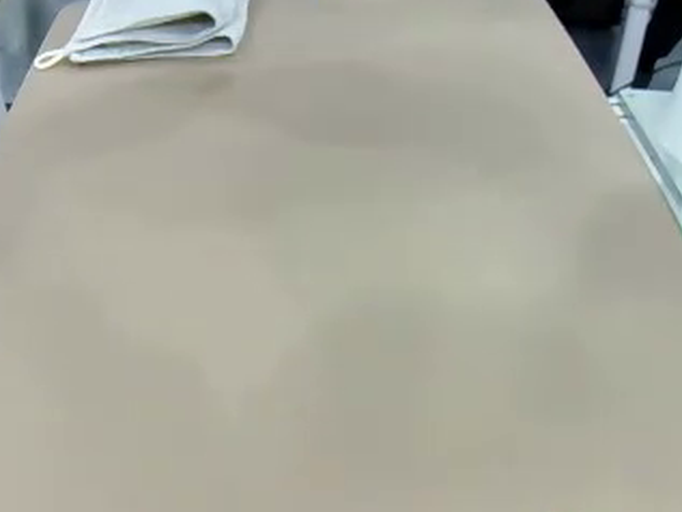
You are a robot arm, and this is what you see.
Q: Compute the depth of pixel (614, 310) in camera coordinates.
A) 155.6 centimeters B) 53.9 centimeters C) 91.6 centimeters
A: B
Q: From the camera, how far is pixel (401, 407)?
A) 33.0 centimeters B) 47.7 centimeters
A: B
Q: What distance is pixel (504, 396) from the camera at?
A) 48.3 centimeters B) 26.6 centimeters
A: A
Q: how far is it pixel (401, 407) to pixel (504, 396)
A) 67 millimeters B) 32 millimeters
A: A
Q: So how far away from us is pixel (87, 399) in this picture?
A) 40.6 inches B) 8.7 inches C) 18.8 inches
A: C
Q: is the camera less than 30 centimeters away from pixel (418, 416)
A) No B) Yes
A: A
